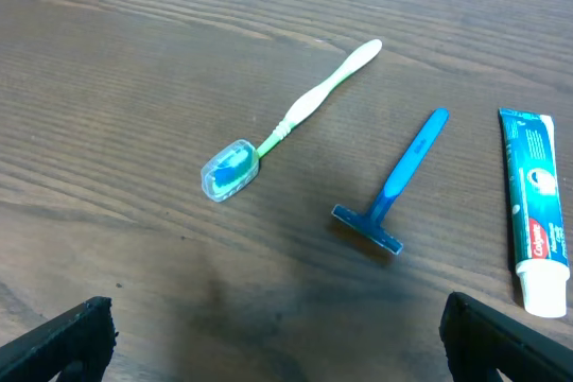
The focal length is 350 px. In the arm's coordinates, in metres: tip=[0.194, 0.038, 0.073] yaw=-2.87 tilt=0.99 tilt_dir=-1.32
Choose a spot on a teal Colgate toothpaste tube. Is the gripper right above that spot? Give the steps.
Teal Colgate toothpaste tube: pixel (542, 270)
Where the gripper would land: (264, 349)
Gap right in the image ≈ 0.138 m
Gap up in the image ≈ 0.033 m
Image right, in the arm's axes = (cos(yaw), sin(yaw)) = (cos(-2.87), sin(-2.87)) = (-0.963, -0.268)
Image up, in the arm's axes = (-sin(yaw), cos(yaw)) = (0.268, -0.963)
Move = gap right × image right + gap up × image up = 0.138 × (-0.963, -0.268) + 0.033 × (0.268, -0.963) = (-0.124, -0.069) m
Target = tip + move = (0.194, 0.038) + (-0.124, -0.069) = (0.070, -0.031) m
Length of the move = √((-0.124)² + (-0.069)²) = 0.142 m
Lined up (within 0.02 m)? 0.142 ≥ 0.02, so no
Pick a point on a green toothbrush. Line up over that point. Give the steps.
Green toothbrush: pixel (229, 170)
Where the gripper would land: (264, 349)
Gap right in the image ≈ -0.021 m
Gap up in the image ≈ 0.091 m
Image right, in the arm's axes = (cos(yaw), sin(yaw)) = (cos(-2.87), sin(-2.87)) = (-0.963, -0.268)
Image up, in the arm's axes = (-sin(yaw), cos(yaw)) = (0.268, -0.963)
Move = gap right × image right + gap up × image up = -0.021 × (-0.963, -0.268) + 0.091 × (0.268, -0.963) = (0.045, -0.082) m
Target = tip + move = (0.194, 0.038) + (0.045, -0.082) = (0.239, -0.044) m
Length of the move = √(0.045² + (-0.082)²) = 0.094 m
Lined up already (within 0.02 m)? 0.094 ≥ 0.02, so no
